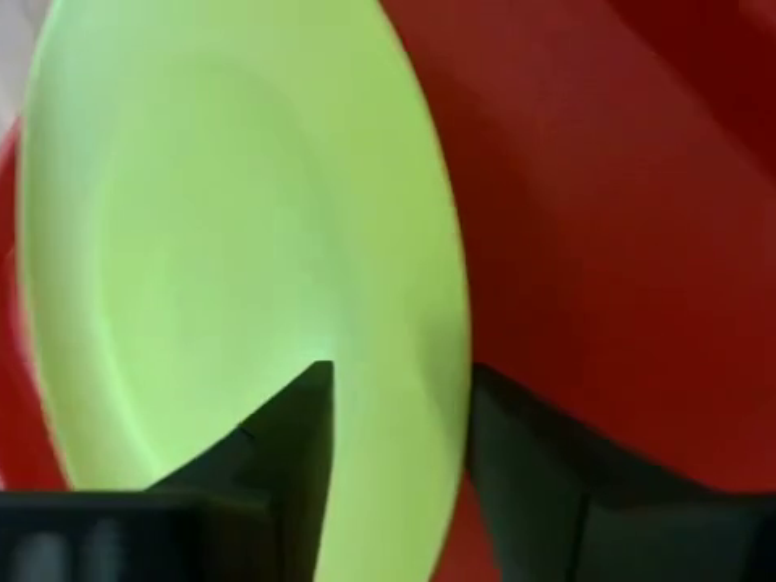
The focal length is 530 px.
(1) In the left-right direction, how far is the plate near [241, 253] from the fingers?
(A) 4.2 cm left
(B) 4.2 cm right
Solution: (A) 4.2 cm left
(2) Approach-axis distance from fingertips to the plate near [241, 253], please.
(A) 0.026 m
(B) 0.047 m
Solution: (B) 0.047 m
